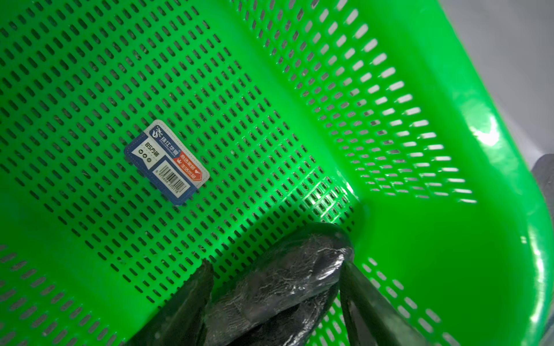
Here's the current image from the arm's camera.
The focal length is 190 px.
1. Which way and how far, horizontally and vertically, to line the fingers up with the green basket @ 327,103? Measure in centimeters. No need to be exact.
4 cm to the right, then 6 cm up.
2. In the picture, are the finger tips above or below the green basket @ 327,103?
Below.
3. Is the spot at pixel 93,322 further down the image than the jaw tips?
Yes.
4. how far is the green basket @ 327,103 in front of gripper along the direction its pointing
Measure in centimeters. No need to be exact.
~8 cm.
